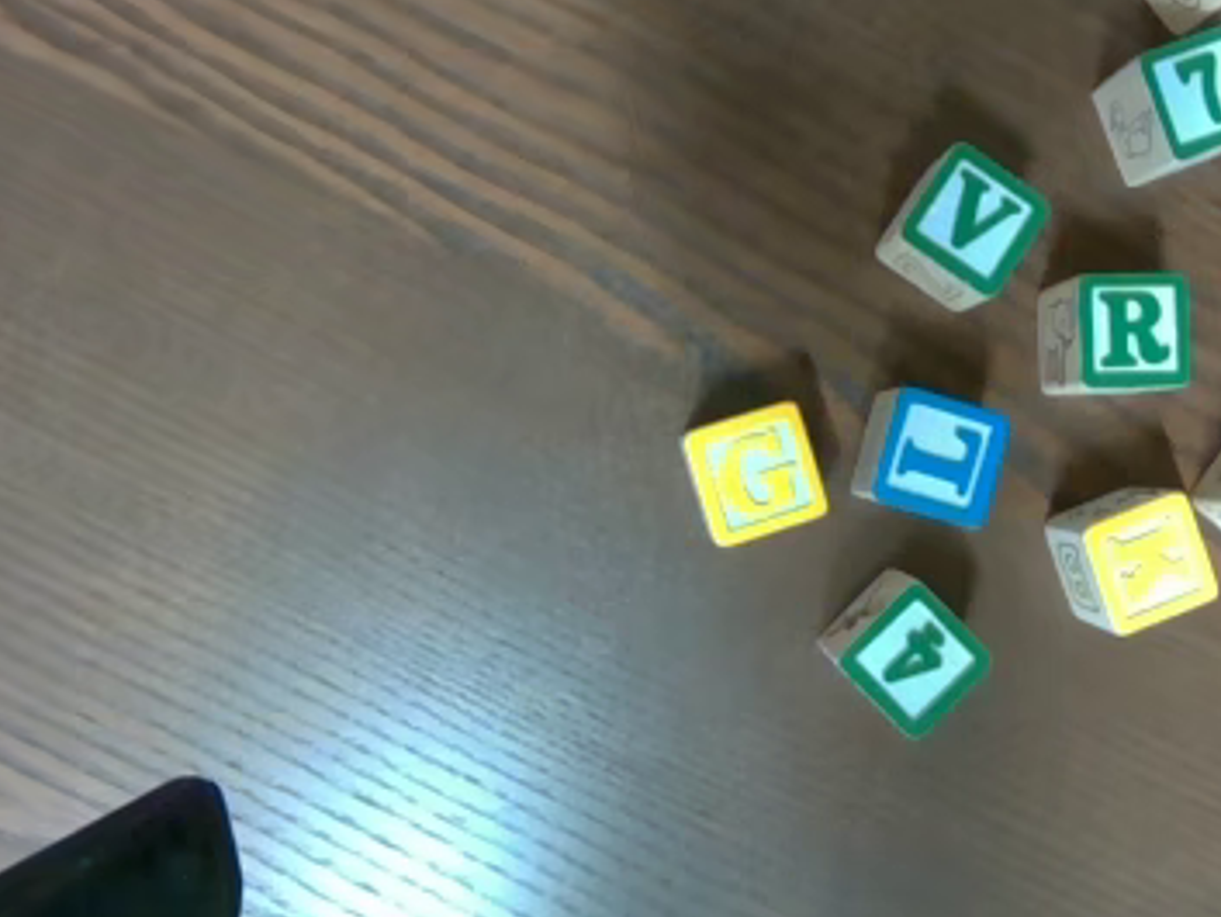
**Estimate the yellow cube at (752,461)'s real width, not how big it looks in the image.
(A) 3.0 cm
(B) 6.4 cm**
A

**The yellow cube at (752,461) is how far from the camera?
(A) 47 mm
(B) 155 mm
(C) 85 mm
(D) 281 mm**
D

